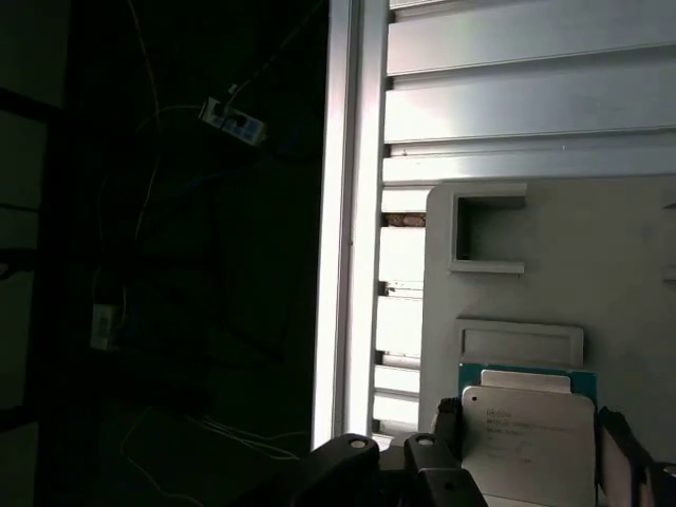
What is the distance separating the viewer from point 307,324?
107.3cm

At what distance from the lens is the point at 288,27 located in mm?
1112

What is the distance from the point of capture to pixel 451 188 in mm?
207

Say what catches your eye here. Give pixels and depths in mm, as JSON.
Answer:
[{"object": "cpu", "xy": [528, 427], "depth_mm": 136}, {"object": "grey fixture tray", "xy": [592, 265], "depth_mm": 189}]

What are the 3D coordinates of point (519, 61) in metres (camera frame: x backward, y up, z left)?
(-0.201, 0.097, -0.089)

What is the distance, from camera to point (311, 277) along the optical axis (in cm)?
107.4

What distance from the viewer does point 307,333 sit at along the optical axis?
1.072 meters

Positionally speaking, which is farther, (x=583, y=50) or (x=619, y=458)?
(x=583, y=50)

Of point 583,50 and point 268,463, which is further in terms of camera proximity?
point 268,463

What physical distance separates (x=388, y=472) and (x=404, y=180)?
0.480ft

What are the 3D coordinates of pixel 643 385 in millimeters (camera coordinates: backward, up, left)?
(-183, -55, -136)

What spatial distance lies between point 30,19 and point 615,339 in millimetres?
1692

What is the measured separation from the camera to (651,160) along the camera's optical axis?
7.26 inches

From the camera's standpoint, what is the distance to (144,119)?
1.273m

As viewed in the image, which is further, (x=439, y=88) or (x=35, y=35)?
(x=35, y=35)

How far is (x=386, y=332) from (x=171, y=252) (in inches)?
44.45

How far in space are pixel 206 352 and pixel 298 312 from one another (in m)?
0.313

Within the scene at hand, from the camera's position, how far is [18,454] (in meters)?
1.375
